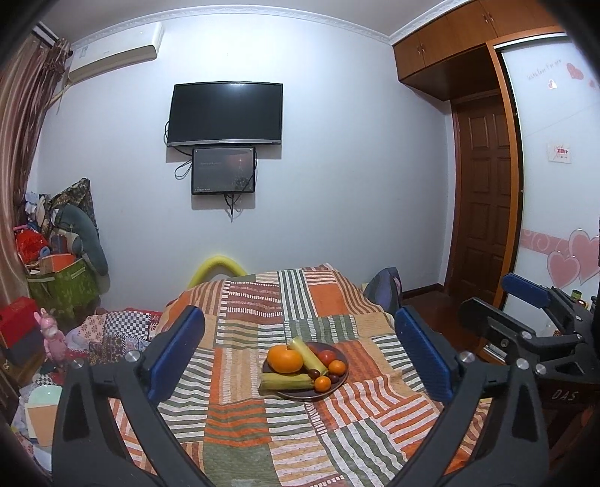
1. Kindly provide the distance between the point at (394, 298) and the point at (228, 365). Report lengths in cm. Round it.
139
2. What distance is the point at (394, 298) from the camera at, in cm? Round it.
157
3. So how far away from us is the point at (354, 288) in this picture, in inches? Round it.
35
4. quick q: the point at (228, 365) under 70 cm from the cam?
Yes
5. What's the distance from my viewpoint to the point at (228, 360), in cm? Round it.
51
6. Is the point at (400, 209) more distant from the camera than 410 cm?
No
